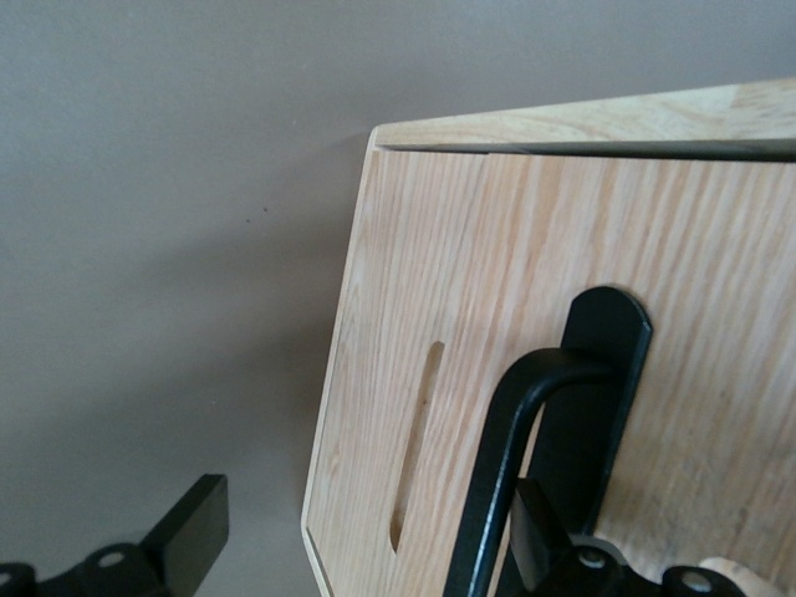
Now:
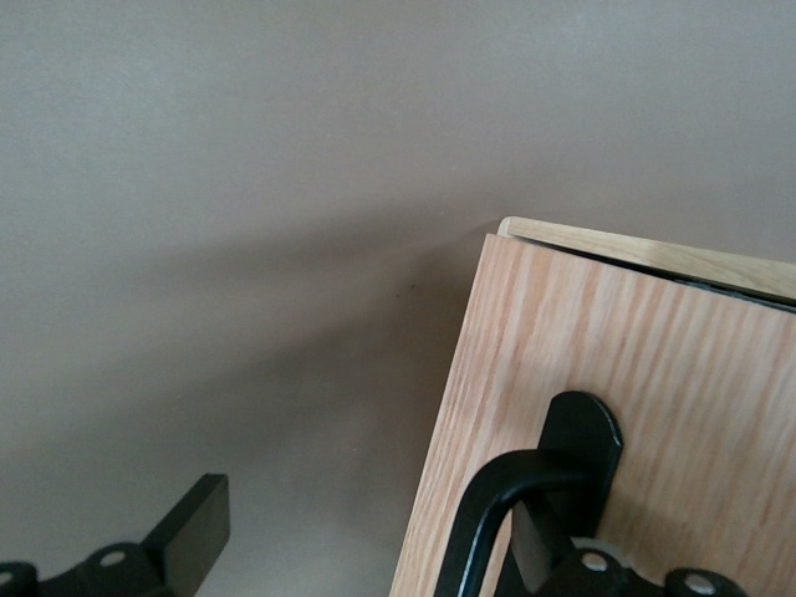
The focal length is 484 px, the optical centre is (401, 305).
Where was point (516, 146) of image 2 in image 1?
[381, 42]
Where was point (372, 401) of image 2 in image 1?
[227, 347]
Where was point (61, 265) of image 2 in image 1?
out of view
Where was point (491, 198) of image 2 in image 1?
[355, 105]
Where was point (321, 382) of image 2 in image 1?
[157, 326]
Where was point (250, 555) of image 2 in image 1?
[90, 532]
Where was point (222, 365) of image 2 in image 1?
[16, 305]
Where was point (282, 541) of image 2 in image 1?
[132, 514]
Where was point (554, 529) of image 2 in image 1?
on the gripper
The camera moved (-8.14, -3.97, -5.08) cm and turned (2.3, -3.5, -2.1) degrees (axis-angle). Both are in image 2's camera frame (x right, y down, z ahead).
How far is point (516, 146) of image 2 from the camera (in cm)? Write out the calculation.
In image 1: (381, 42)
Lens distortion: small
With the camera's turn undone = (381, 42) rotated by (-2.3, 3.5, 2.1) degrees = (420, 67)
Disparity in x = 420 - 516 = -96 px
Pixels from centre = 420 - 401 = 19 px
Depth = (focal length × move right - pixels from centre × move ahead) / disparity = (484 × (-8.14) - 19 × (-5.08)) / (-96) = (-3939.76 - (-96.52)) / (-96) = -3843.24 / (-96) = 40.0 cm
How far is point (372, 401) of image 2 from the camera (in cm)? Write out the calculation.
In image 1: (227, 347)
Lens distortion: small
With the camera's turn undone = (227, 347) rotated by (-2.3, 3.5, 2.1) degrees = (257, 360)
Disparity in x = 257 - 372 = -115 px
Pixels from centre = 257 - 401 = -144 px
Depth = (focal length × move right - pixels from centre × move ahead) / disparity = (484 × (-8.14) - (-144) × (-5.08)) / (-115) = (-3939.76 - 731.52) / (-115) = -4671.28 / (-115) = 40.6 cm
